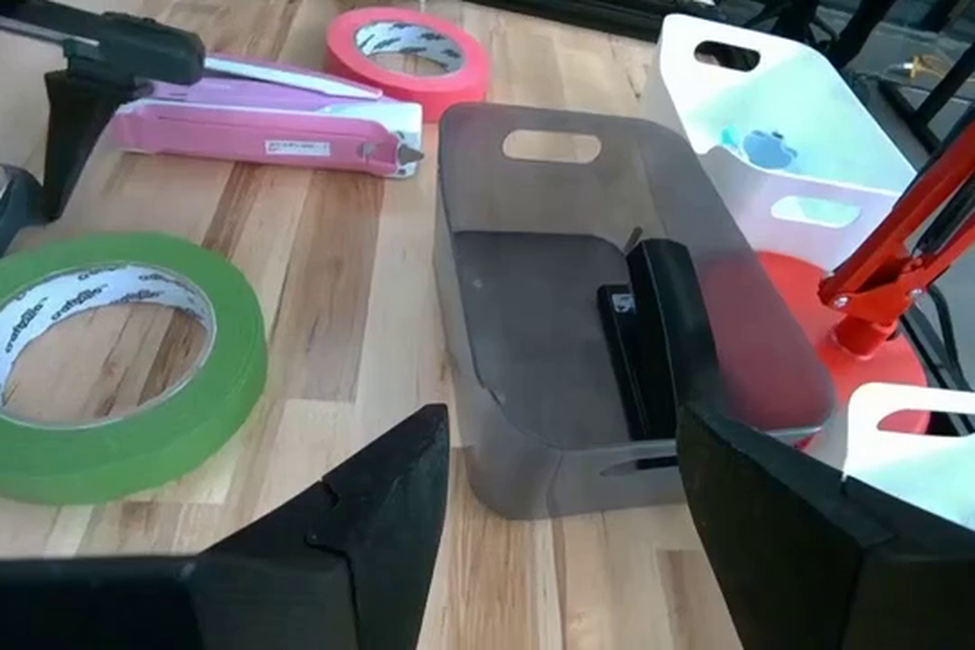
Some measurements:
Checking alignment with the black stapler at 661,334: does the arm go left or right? I'd say right.
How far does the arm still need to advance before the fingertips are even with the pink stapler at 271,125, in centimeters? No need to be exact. Approximately 25 cm.
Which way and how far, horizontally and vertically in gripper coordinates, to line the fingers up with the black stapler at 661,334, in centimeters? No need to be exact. The gripper should go 6 cm right and 4 cm down.
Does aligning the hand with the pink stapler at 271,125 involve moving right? no
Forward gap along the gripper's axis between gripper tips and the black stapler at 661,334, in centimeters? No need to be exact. The black stapler at 661,334 is 16 cm ahead.
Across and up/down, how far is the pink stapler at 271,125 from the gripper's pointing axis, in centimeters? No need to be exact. To line the gripper up with the pink stapler at 271,125 in its own frame, it should move 15 cm left and 5 cm up.
